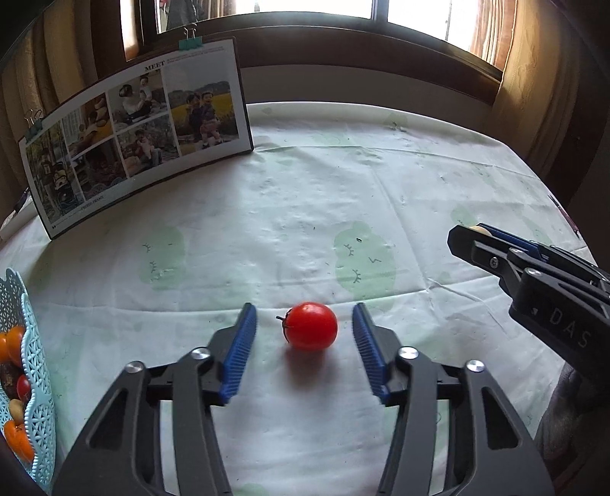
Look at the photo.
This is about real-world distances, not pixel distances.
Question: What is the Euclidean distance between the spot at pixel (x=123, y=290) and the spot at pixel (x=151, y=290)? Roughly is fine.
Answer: It's about 0.03 metres.

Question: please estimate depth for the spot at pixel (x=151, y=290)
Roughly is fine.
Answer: That's 0.14 metres.

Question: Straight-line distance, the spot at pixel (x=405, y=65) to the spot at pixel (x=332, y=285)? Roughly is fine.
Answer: Just about 0.68 metres.

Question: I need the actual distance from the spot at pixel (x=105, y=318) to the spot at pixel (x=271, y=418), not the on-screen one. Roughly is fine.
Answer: My estimate is 0.14 metres.

